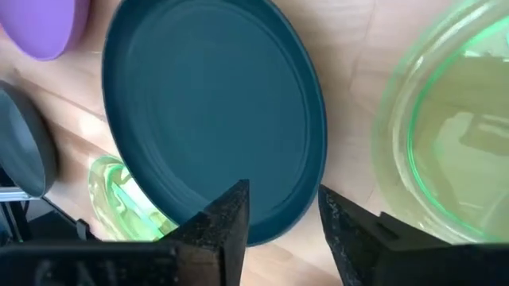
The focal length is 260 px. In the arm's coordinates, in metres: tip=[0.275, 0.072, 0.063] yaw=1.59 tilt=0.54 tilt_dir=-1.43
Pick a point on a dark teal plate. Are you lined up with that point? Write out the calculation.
Dark teal plate: at (215, 100)
Going straight down, the gripper lands at: (317, 148)
Gap right in the image ≈ -0.085 m
Gap up in the image ≈ 0.013 m
Image right, in the arm's axes = (cos(yaw), sin(yaw)) = (cos(1.59), sin(1.59)) = (-0.019, 1.000)
Image up, in the arm's axes = (-sin(yaw), cos(yaw)) = (-1.000, -0.019)
Move = gap right · image right + gap up · image up = -0.085 · (-0.019, 1.000) + 0.013 · (-1.000, -0.019) = (-0.011, -0.085) m
Goal = tip + move = (0.275, 0.072) + (-0.011, -0.085) = (0.264, -0.013) m
Length of the move = √((-0.011)² + (-0.085)²) = 0.086 m
Lined up (within 0.02 m)? 0.086 ≥ 0.02, so no
